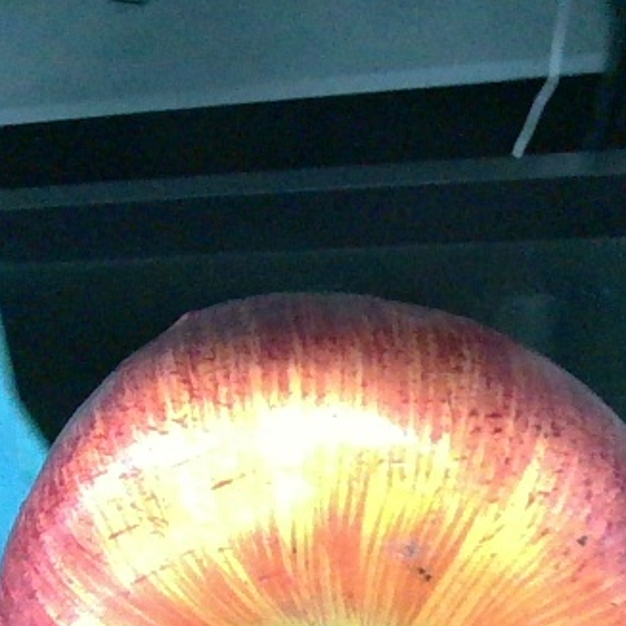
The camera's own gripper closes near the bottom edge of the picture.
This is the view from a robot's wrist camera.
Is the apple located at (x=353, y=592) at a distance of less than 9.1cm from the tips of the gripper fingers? Yes.
